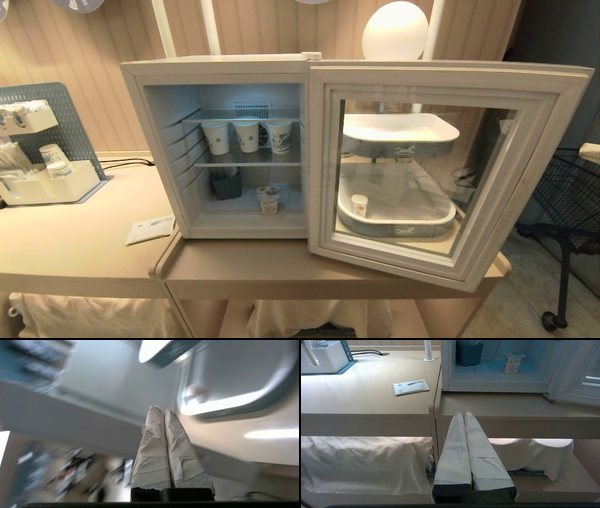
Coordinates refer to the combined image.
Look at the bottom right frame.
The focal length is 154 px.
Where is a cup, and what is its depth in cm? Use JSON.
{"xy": [512, 361], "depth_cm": 50.7}
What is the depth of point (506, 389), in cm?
51.4
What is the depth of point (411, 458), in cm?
73.9
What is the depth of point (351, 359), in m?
0.770
